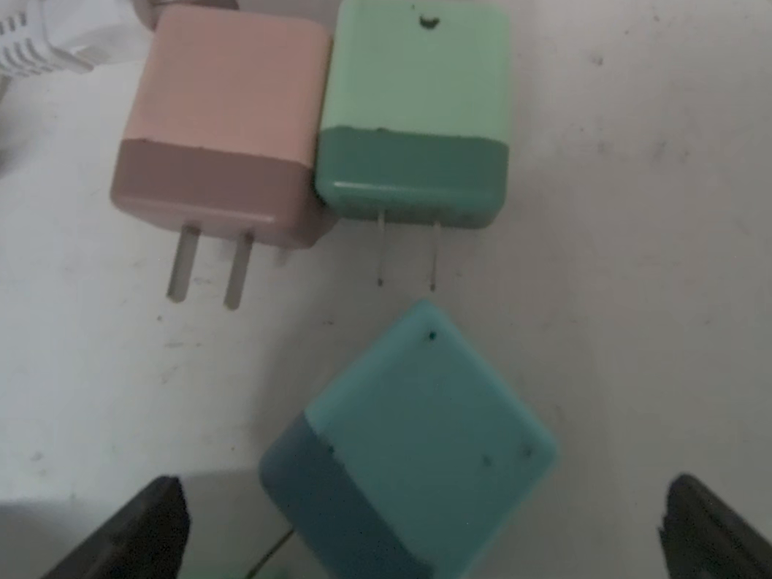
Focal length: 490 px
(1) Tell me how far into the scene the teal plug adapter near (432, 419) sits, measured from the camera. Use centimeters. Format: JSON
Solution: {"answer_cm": 9.3}
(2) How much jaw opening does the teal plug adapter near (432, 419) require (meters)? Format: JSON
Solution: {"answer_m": 0.045}
